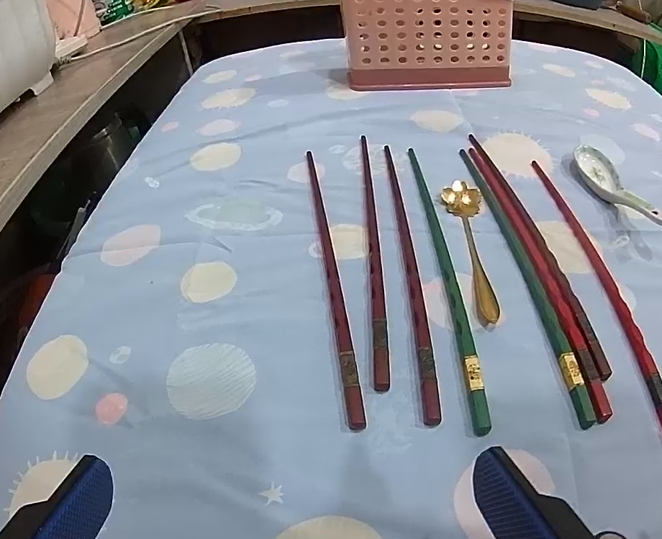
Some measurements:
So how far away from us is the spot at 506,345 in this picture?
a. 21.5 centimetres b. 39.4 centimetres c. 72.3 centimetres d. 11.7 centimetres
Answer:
a. 21.5 centimetres
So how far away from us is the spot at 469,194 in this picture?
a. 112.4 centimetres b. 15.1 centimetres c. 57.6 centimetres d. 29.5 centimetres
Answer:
d. 29.5 centimetres
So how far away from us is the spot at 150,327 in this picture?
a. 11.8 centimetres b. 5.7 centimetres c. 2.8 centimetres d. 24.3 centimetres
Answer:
d. 24.3 centimetres
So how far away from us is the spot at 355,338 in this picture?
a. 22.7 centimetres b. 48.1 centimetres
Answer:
a. 22.7 centimetres
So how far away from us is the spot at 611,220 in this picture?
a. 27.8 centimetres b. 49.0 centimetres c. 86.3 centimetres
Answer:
a. 27.8 centimetres
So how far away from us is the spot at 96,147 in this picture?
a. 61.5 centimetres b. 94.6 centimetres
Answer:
a. 61.5 centimetres
